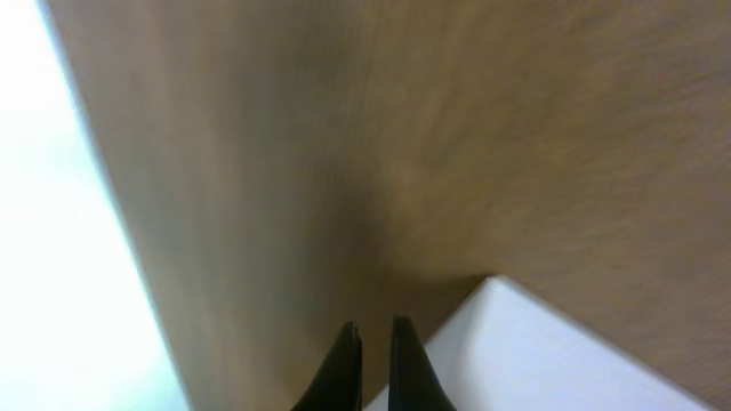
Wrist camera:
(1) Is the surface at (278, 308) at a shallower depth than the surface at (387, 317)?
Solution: no
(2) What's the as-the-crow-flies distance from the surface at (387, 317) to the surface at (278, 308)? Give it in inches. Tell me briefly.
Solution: 3.7 inches
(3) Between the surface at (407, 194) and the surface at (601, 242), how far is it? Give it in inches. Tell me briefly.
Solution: Around 2.8 inches.
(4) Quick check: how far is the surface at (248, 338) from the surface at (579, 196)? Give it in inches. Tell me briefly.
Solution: Roughly 11.3 inches.
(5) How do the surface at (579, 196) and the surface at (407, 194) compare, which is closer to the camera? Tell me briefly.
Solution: Should be the surface at (579, 196).
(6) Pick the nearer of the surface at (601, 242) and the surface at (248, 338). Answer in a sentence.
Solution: The surface at (601, 242) is nearer.
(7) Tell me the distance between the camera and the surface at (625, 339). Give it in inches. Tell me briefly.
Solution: Roughly 5.4 inches.
